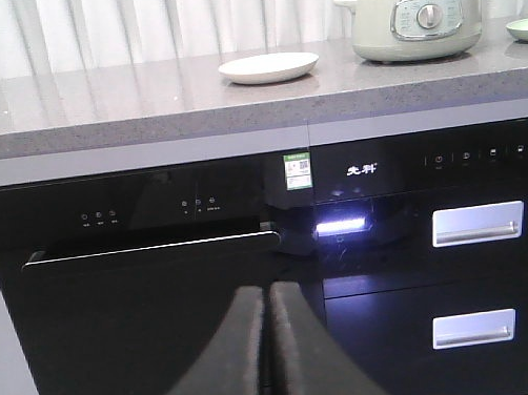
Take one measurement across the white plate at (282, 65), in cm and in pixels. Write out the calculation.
Actual size ≈ 17.0 cm
Edges: (223, 74), (315, 61)
Size in pixels = sqrt((315 - 223)^2 + (74 - 61)^2) = 93 px
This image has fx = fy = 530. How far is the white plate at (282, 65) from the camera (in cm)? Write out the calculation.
Distance from the camera = focal length * actual size / size in pixels = 530 * 17.0 / 93 = 96.9 cm
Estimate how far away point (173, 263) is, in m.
0.95
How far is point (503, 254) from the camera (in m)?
0.99
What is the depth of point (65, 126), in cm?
85.2
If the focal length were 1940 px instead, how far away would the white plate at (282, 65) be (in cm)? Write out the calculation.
Distance from the camera = focal length * actual size / size in pixels = 1940 * 17.0 / 93 = 354.6 cm
